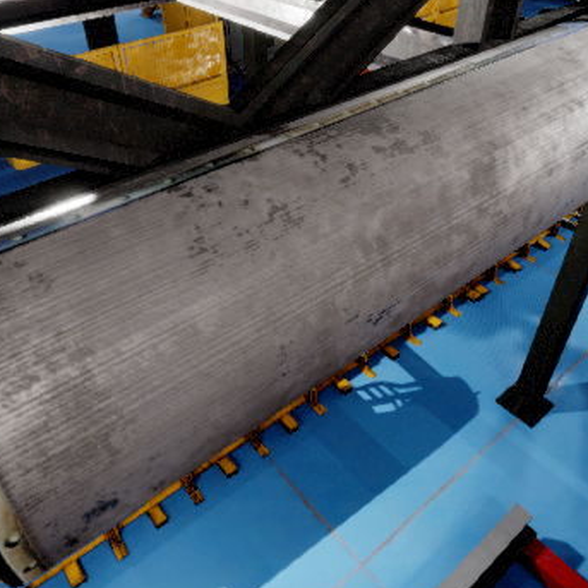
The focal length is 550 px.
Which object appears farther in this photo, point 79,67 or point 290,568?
point 290,568

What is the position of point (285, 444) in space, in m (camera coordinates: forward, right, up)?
(4.80, -0.08, -1.27)

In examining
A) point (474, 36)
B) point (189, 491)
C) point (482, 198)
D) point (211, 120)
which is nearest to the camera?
point (482, 198)

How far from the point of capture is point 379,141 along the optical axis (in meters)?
0.99

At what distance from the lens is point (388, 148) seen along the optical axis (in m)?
0.98

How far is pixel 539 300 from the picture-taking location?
20.1ft

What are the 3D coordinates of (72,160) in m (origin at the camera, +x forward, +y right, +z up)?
(1.04, -0.44, 0.26)

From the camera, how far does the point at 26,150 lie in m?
0.98

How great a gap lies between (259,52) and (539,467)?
480cm

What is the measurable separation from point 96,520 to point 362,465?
4130mm

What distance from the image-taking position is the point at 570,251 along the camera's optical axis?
3.94m

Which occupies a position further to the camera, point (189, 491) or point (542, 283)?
point (542, 283)

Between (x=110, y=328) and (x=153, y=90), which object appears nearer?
(x=110, y=328)

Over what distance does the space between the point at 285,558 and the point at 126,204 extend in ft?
12.7

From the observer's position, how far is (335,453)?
4735 mm

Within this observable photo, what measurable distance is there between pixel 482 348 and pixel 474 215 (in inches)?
191

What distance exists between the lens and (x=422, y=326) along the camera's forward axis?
5833 mm

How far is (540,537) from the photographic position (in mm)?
4244

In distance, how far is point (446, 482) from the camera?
4.55 m

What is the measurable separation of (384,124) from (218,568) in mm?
3850

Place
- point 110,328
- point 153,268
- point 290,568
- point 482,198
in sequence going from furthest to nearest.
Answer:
1. point 290,568
2. point 482,198
3. point 153,268
4. point 110,328

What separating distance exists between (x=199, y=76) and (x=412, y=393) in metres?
7.06

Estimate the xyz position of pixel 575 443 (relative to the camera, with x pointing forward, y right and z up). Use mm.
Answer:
(4822, 2361, -1235)
